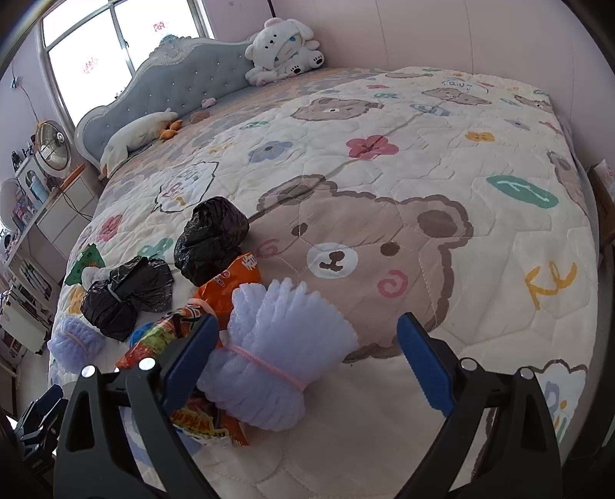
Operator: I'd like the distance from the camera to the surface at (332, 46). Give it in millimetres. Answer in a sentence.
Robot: From the viewpoint of this photo, the surface at (332, 46) is 1353mm away.
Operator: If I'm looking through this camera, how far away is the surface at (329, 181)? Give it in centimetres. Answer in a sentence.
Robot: The depth of the surface at (329, 181) is 27.8cm.
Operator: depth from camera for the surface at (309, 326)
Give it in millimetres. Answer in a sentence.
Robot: The distance between the lens and the surface at (309, 326) is 107mm.
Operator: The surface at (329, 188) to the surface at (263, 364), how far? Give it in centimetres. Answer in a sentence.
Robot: Between the surface at (329, 188) and the surface at (263, 364), the distance is 21.5cm.
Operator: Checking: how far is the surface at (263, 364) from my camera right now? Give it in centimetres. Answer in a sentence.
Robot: The camera sees the surface at (263, 364) at a depth of 9.4cm.
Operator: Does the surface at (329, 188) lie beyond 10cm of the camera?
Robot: yep
